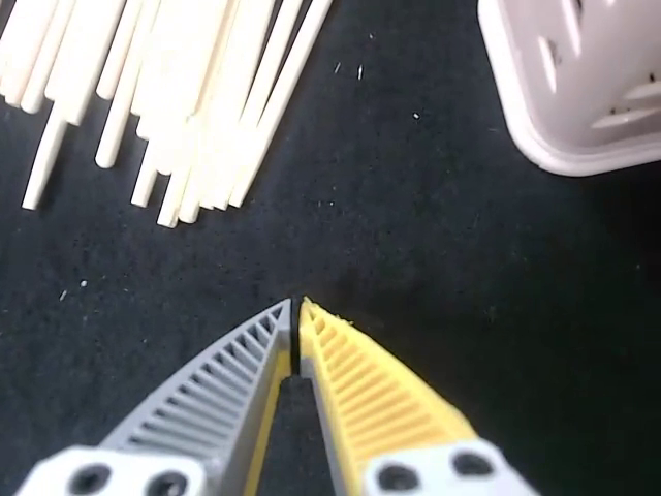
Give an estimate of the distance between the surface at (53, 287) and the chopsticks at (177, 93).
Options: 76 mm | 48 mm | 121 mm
76 mm
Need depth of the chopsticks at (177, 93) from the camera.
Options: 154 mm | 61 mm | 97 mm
154 mm
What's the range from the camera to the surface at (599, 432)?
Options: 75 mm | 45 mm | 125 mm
125 mm
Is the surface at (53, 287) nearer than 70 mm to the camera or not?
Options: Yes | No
No
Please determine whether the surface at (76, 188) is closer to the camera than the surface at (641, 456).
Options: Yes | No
No
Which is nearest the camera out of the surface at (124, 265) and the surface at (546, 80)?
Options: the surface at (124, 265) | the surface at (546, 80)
the surface at (546, 80)
